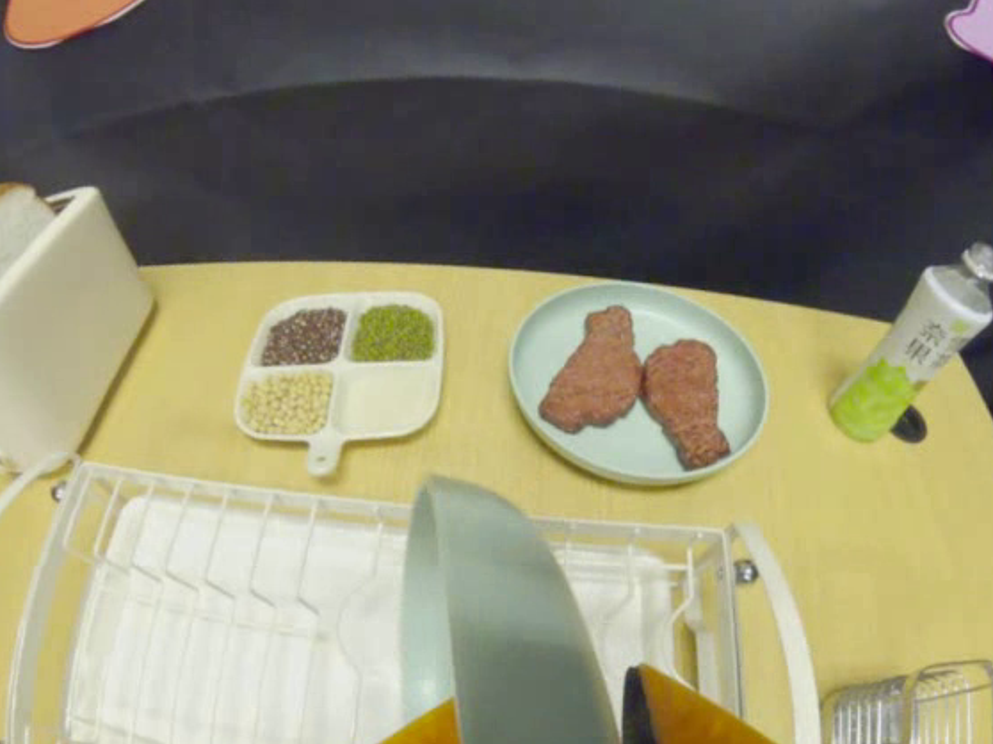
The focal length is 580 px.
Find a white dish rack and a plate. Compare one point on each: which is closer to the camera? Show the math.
White dish rack: pixel (203, 657), depth: about 28.8 cm
Plate: pixel (623, 452), depth: about 43.2 cm
Compare the depths: 28.8 < 43.2
Closer to the camera: white dish rack
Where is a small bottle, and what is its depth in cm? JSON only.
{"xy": [947, 310], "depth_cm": 33.9}
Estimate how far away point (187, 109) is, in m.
0.376
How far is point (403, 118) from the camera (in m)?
0.454
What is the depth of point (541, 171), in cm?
53.1
